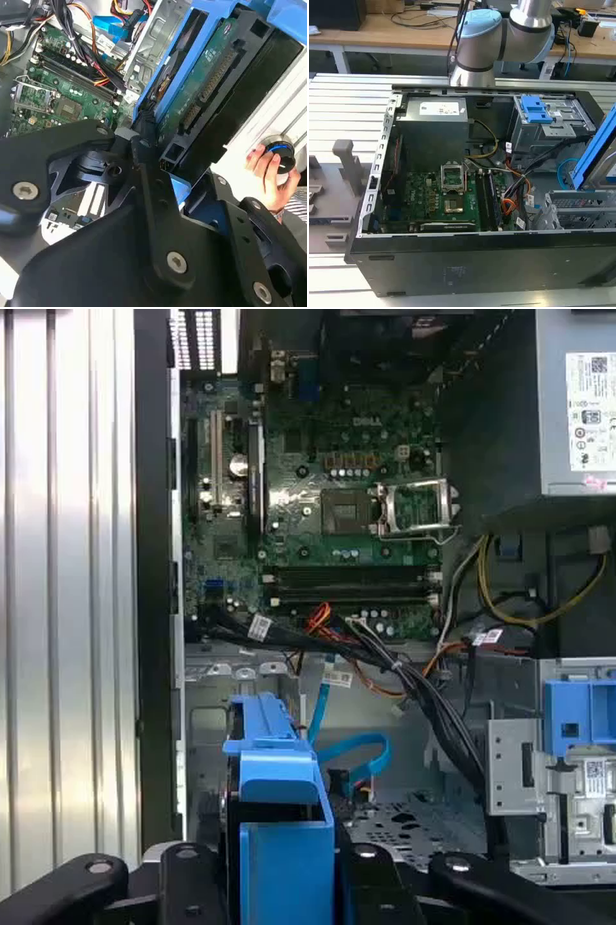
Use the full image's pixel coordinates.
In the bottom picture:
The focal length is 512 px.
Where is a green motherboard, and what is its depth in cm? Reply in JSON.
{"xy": [340, 502], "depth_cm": 46.6}
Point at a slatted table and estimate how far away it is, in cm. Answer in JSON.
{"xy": [21, 631], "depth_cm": 47.8}
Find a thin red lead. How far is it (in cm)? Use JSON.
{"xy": [317, 619], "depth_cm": 40.0}
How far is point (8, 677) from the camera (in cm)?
47.8
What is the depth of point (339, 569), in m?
0.460
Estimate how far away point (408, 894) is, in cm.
9.4
